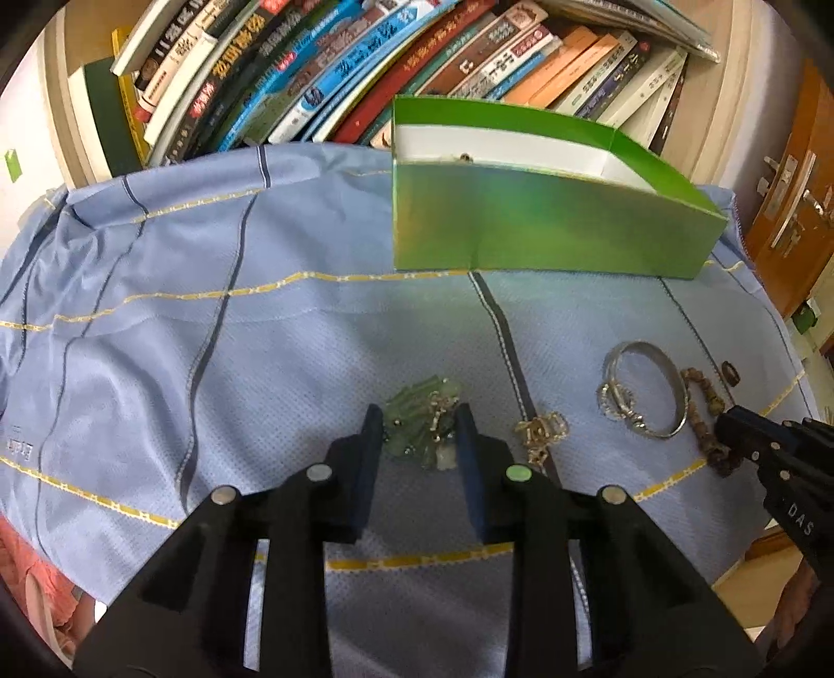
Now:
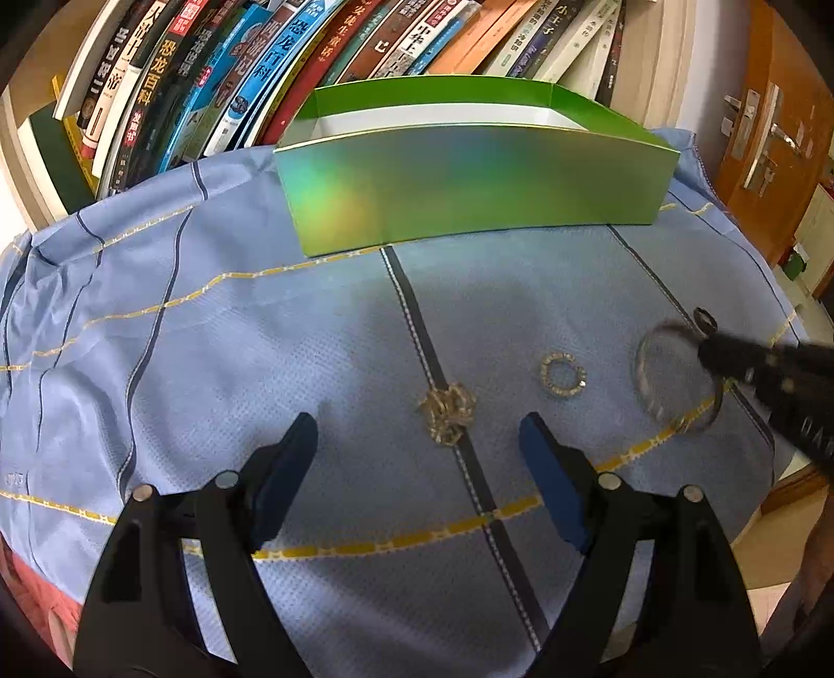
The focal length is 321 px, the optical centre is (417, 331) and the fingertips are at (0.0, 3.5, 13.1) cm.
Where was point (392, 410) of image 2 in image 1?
[490, 430]
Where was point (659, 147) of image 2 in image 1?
[710, 213]
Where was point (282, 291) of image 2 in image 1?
[372, 301]
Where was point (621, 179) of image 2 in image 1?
[678, 240]
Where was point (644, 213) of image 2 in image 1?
[689, 269]
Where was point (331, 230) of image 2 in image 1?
[426, 248]
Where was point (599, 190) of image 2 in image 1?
[659, 247]
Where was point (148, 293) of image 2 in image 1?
[204, 275]
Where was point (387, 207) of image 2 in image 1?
[479, 235]
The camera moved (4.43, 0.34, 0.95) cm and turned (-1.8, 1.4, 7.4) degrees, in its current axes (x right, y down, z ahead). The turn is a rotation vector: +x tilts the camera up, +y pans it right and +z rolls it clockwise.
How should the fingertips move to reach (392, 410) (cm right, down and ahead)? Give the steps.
Same point in image 1: (490, 430)
Lens distortion: small
Without the rotation = (490, 430) rotated by (1.8, -1.4, -7.4) degrees = (493, 409)
Parallax in x = 493 - 392 = 101 px
Pixels from centre = 493 - 417 = 76 px
Depth = (focal length * move right - pixels from centre * move ahead) / parallax = (321 * 4.43 - 76 * 0.95) / 101 = (1422.03 - 72.2) / 101 = 1349.83 / 101 = 13.4 cm
Right of the camera = (x - centre x) * depth / focal length = (392 - 417) * 13.4 / 321 = -1.0 cm
Down from the camera = (y - centre y) * depth / focal length = (410 - 331) * 13.4 / 321 = 3.3 cm
From the fingertips = (right, down, depth) - fingertips = (-1.0, 3.3, 13.4) - (0.0, 3.5, 13.1) = (-1.0, -0.2, 0.3) cm
Between the fingers? yes
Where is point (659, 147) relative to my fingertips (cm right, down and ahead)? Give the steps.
Same point in image 1: (710, 213)
Lens distortion: too large to triangulate
Depth ≈ 14.7 cm
Right of the camera ≈ 16.8 cm
Down from the camera ≈ -12.8 cm
From the fingertips = (right, down, depth) - fingertips = (16.8, -12.8, 14.7) - (0.0, 3.5, 13.1) = (16.8, -16.3, 1.6) cm
Between the fingers? no
